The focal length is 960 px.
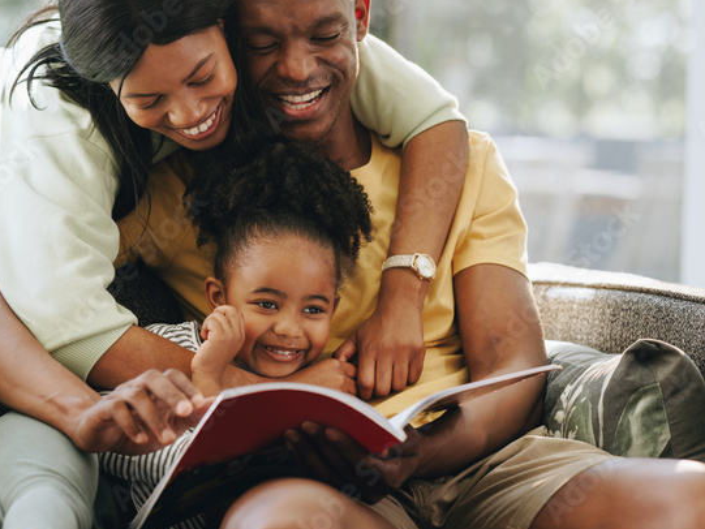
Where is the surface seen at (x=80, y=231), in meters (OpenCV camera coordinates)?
(-0.35, -0.04, 1.21)

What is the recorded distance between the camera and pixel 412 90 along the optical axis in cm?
150

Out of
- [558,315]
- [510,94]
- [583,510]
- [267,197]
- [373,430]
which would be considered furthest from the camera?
[510,94]

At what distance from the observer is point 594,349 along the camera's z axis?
150 centimetres

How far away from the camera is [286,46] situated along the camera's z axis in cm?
131

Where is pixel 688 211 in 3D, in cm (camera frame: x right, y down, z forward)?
(98, -16, 293)

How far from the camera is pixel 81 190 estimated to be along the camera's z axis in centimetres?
123

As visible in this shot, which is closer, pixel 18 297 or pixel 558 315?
pixel 18 297

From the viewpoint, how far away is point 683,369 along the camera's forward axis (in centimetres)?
125

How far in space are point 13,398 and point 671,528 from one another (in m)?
0.77

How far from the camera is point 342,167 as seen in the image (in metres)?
1.46

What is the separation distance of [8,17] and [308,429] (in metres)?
1.69

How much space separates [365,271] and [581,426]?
14.5 inches

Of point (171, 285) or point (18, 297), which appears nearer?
point (18, 297)

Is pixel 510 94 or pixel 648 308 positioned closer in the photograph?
pixel 648 308

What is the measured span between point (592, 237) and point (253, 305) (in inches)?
91.4

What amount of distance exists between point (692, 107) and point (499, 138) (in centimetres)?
69

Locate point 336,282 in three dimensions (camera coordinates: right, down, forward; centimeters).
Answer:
(-2, 2, 133)

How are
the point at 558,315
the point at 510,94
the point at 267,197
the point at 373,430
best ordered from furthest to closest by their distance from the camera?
the point at 510,94
the point at 558,315
the point at 267,197
the point at 373,430

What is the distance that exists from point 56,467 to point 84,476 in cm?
5

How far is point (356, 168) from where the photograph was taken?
4.90ft

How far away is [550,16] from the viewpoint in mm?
3385

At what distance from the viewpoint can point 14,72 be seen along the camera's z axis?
4.78 ft
